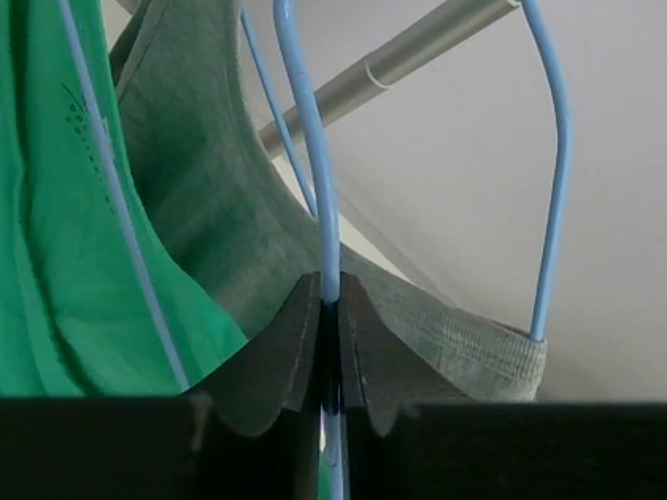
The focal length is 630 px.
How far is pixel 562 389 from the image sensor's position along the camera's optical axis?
0.84 meters

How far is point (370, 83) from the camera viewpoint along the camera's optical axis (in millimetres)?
354

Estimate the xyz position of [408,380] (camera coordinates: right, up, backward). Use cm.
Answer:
(1.0, -1.8, -8.6)

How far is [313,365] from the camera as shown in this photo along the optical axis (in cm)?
10.2

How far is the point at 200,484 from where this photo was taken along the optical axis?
0.04 meters

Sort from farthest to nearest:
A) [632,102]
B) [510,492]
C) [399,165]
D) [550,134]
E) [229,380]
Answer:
[399,165]
[550,134]
[632,102]
[229,380]
[510,492]

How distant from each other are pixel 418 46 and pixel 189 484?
0.32m

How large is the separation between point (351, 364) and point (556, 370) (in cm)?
77.9

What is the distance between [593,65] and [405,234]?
0.29m

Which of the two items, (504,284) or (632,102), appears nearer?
(632,102)

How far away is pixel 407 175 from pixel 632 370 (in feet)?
1.23

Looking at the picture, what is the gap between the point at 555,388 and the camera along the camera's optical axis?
842 mm

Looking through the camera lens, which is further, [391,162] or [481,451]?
[391,162]

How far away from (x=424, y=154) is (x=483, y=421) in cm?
57.9

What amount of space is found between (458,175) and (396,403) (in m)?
0.55

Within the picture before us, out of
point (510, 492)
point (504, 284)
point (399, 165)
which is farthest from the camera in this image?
point (504, 284)

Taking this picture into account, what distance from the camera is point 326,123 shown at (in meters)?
0.40

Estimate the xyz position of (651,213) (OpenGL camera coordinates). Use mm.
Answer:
(284, 33, -550)

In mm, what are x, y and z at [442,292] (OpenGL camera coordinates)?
(132, -51, -763)

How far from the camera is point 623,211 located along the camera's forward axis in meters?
0.56

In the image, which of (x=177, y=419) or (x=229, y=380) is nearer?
(x=177, y=419)

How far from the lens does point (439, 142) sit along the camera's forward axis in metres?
0.58

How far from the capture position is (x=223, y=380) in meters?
0.09
